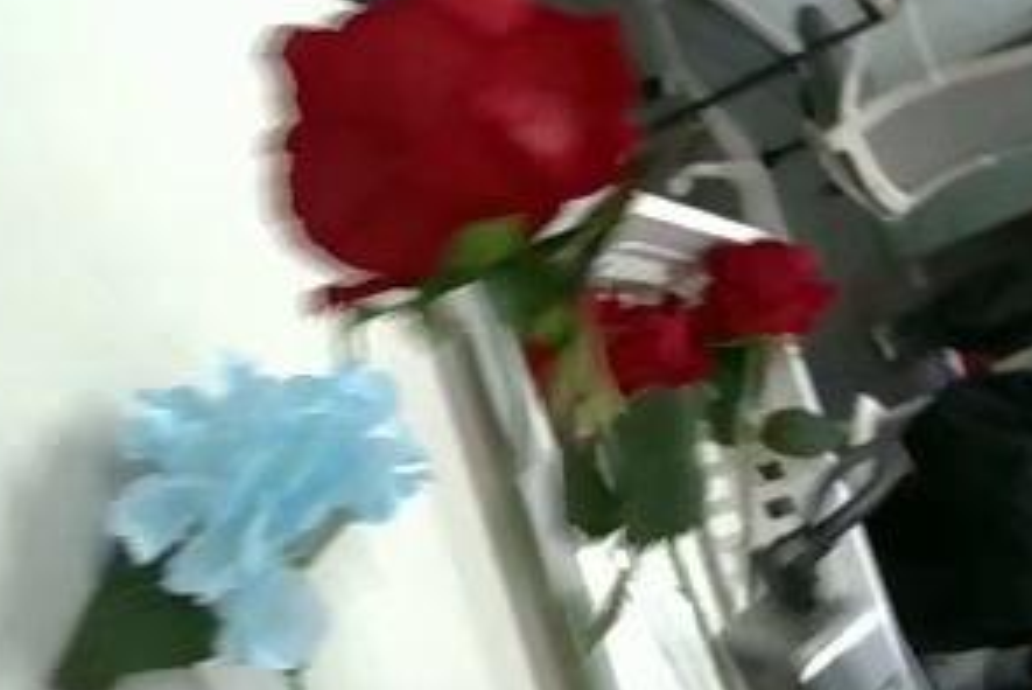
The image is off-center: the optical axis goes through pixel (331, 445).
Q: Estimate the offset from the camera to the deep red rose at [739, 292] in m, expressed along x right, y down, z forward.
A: [0.254, -0.096, 0.855]
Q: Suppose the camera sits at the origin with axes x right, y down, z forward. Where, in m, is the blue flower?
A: [-0.031, 0.019, 0.450]
